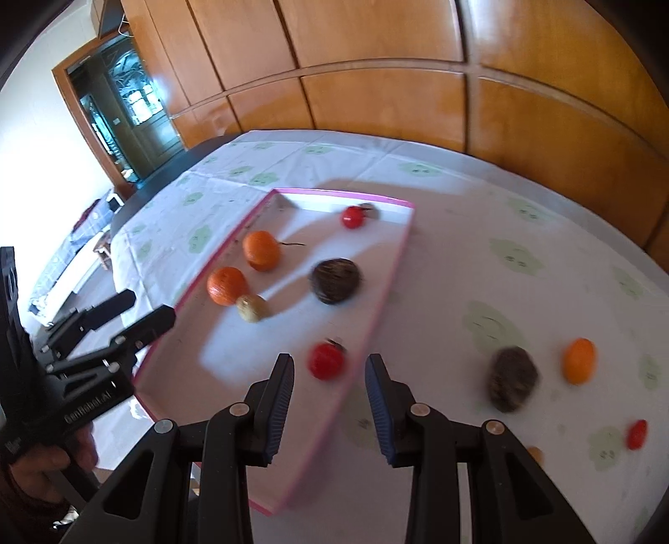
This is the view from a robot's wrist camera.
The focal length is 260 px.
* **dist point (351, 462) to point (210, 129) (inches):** 47.6
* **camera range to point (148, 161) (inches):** 116.6
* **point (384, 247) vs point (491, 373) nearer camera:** point (491, 373)
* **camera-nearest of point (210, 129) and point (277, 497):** point (277, 497)
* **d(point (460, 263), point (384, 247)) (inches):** 3.1
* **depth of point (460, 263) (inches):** 9.0
